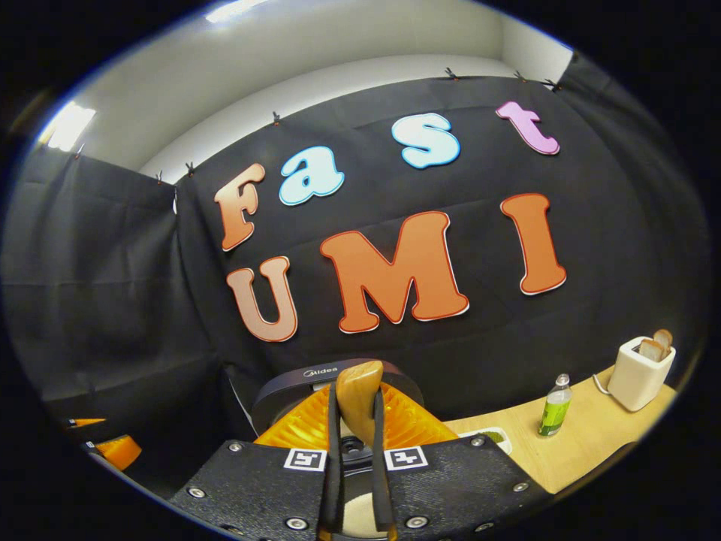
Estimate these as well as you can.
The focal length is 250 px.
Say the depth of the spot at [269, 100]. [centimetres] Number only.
82.4
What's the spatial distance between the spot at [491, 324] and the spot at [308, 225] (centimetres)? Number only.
62.0
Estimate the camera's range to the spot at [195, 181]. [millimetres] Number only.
859
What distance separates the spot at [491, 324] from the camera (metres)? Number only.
0.564
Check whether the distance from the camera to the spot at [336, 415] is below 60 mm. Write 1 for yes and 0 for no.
0
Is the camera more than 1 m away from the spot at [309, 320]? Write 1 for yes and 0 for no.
0
